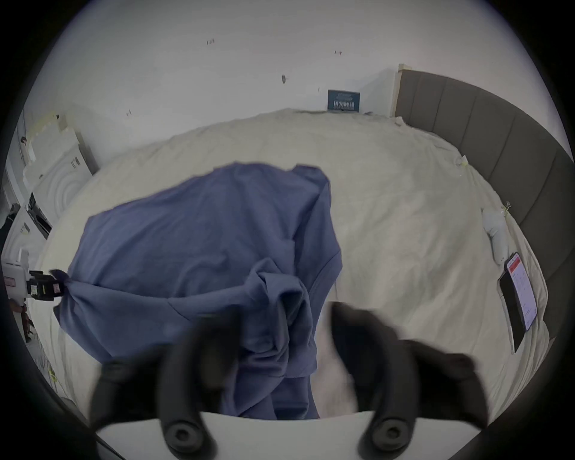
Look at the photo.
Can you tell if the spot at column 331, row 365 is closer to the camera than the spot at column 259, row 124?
yes

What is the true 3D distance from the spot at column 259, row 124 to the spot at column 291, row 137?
about 23.7 centimeters

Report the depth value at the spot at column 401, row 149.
about 35.3 centimeters

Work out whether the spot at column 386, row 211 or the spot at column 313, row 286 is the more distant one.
the spot at column 386, row 211

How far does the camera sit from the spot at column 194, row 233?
about 21.4 centimeters

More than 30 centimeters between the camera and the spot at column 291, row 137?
yes

